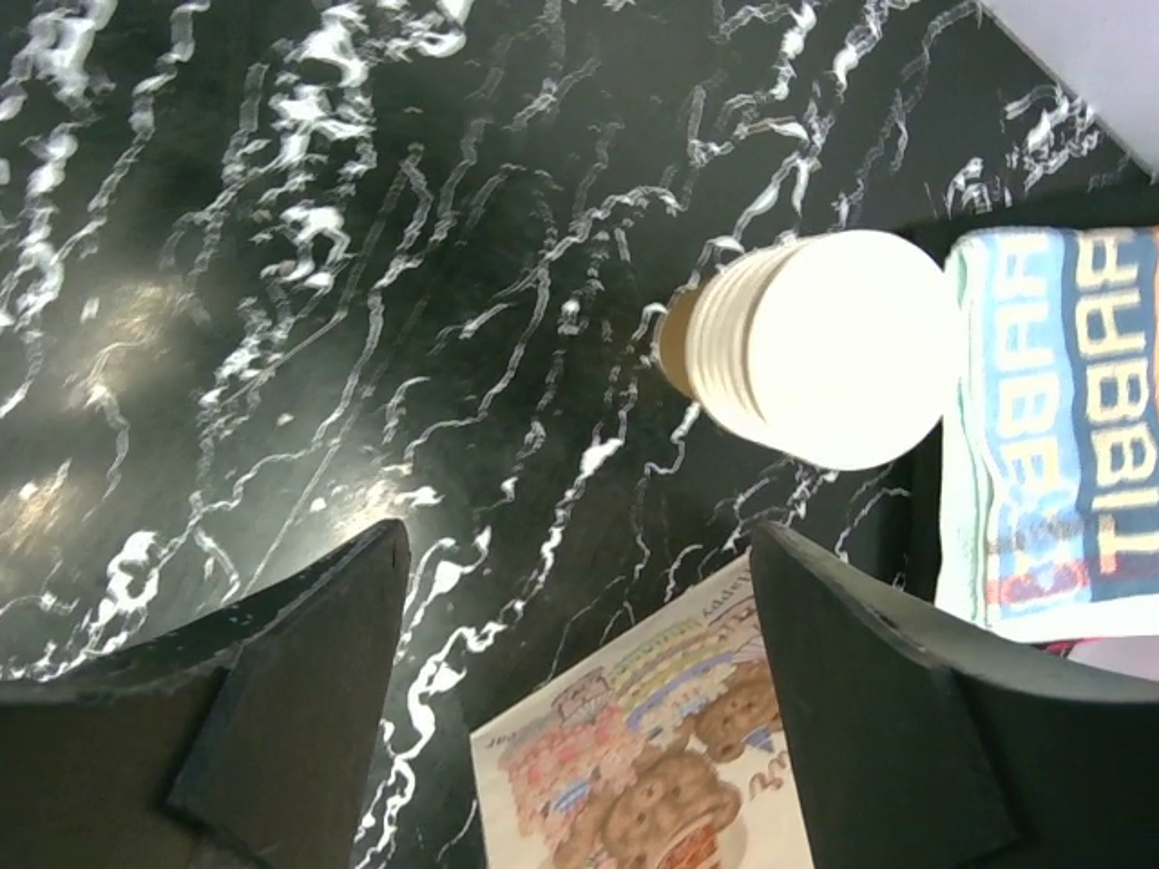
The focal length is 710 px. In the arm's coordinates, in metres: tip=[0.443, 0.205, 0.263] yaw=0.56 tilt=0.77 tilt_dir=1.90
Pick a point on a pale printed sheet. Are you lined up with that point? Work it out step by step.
Pale printed sheet: at (670, 761)
Spot straight below the gripper: (485, 424)
Offset right in the picture: about 0.069 m
Offset up in the picture: about -0.140 m
Picture right, in the arm's axes = (cos(yaw), sin(yaw)) = (cos(0.56), sin(0.56)) = (0.847, 0.531)
Picture up, in the arm's axes = (-sin(yaw), cos(yaw)) = (-0.531, 0.847)
Move = offset right * picture right + offset up * picture up = 0.069 * (0.847, 0.531) + (-0.140) * (-0.531, 0.847) = (0.133, -0.082) m
New position = tip + move = (0.443, 0.205) + (0.133, -0.082) = (0.576, 0.123) m
Length of the move = sqrt(0.133^2 + (-0.082)^2) = 0.156 m
Lined up (within 0.02 m)? 0.156 >= 0.02, so no
